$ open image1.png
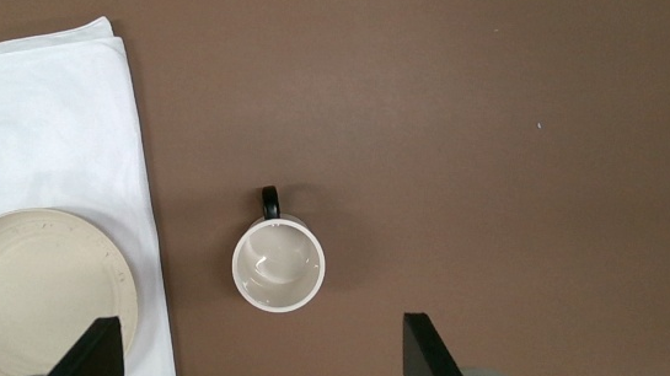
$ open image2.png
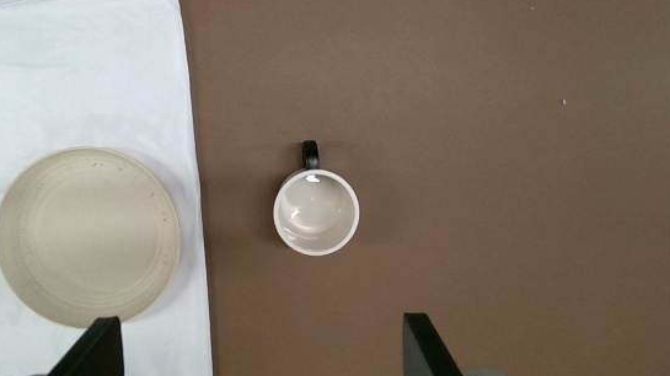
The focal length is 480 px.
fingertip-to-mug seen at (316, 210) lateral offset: 43 millimetres to the right
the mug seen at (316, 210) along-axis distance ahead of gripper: 435 millimetres
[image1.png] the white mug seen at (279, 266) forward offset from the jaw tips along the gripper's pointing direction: 389 millimetres
